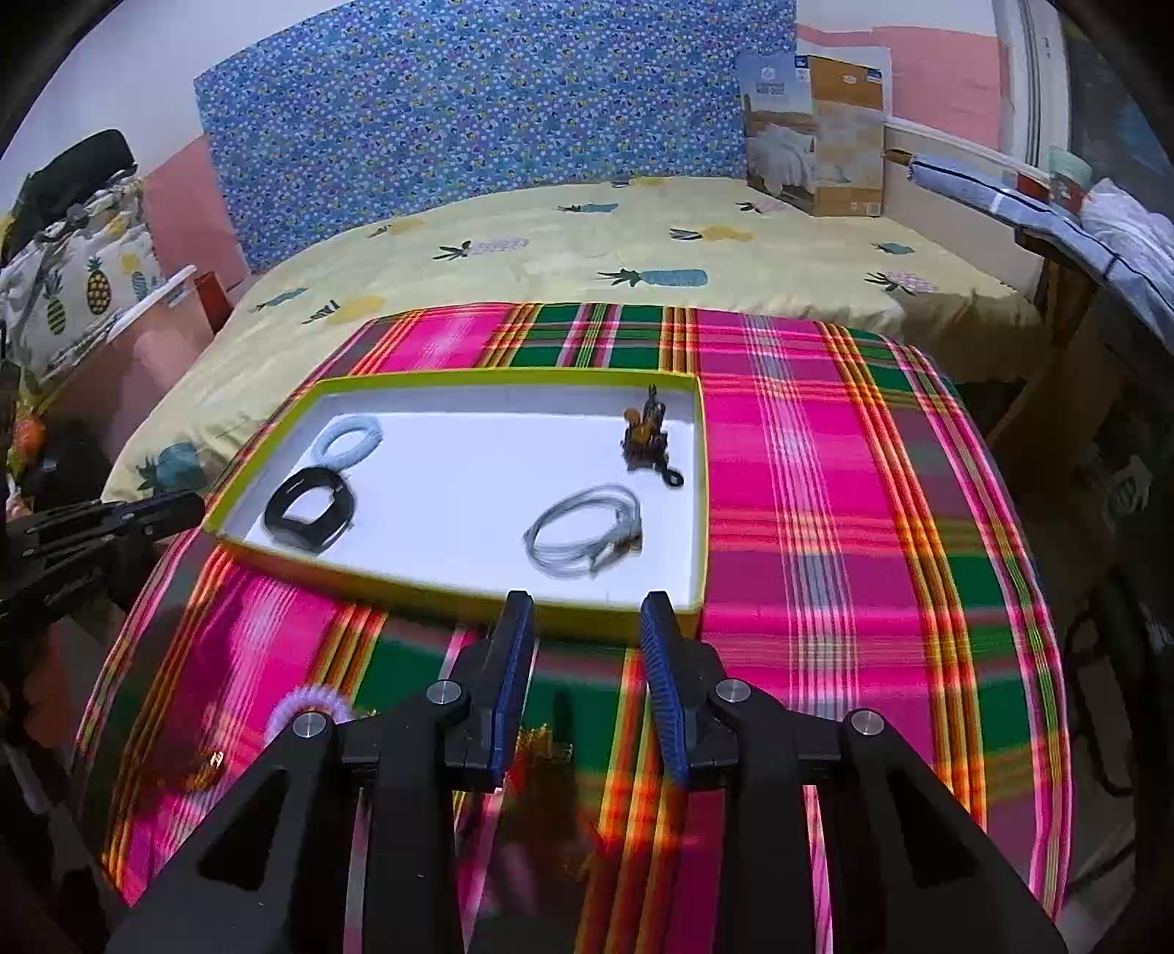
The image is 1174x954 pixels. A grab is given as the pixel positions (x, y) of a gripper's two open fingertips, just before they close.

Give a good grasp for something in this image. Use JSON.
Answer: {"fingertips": [[582, 449], [704, 444]]}

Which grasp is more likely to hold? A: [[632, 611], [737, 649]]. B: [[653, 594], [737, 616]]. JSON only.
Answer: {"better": "B", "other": "blocked"}

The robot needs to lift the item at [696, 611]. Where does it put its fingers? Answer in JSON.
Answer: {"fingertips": [[665, 583], [727, 598]]}

